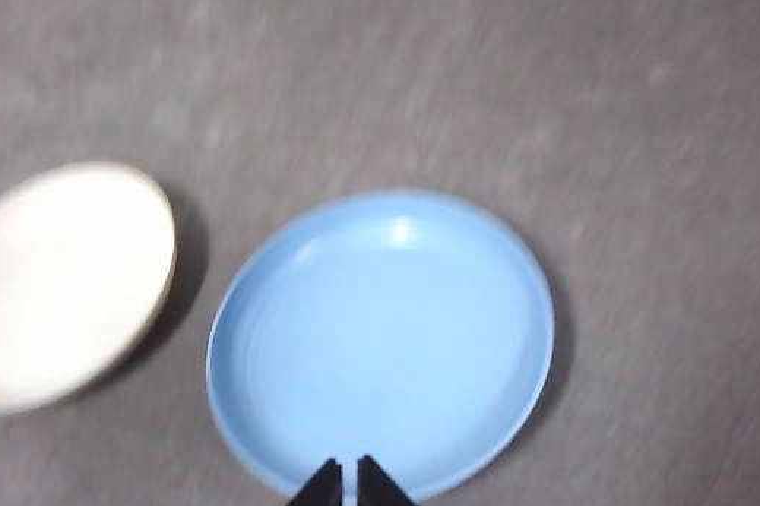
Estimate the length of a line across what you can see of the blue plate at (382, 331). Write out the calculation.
Physical size ≈ 19.9 cm
Opposite edges: (206, 366), (552, 329)
Size in pixels = sqrt((552 - 206)^2 + (366 - 329)^2) = 348 px
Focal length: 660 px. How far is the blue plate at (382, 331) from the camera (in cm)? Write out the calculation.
Depth = focal length * physical size / size in pixels = 660 * 19.9 / 348 = 37.7 cm
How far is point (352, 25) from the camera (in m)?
0.552
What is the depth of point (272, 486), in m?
0.373
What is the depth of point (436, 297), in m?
0.402
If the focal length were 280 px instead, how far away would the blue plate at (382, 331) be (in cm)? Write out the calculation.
Depth = focal length * physical size / size in pixels = 280 * 19.9 / 348 = 16.0 cm
